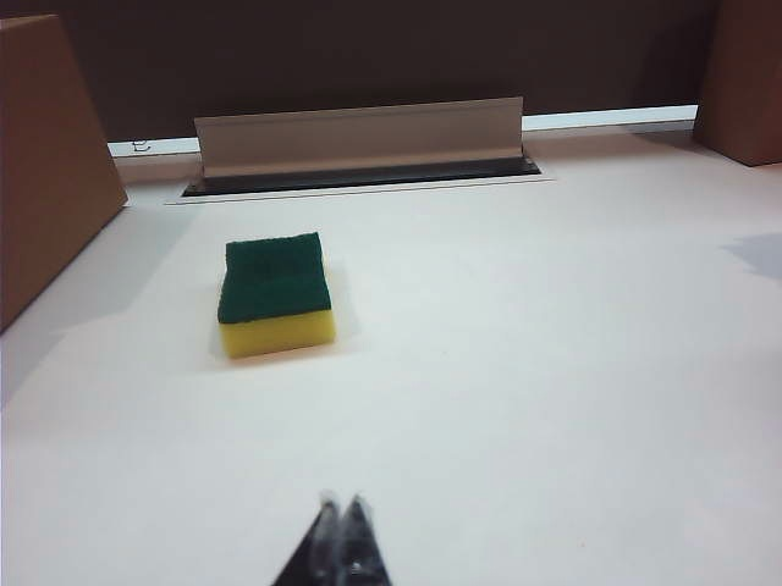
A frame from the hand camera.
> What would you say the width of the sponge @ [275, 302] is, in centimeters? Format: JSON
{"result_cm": 6.7}
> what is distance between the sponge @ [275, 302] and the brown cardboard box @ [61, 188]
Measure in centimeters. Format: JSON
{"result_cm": 24.2}
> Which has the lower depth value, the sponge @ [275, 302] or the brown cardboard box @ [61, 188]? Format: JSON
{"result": "sponge"}
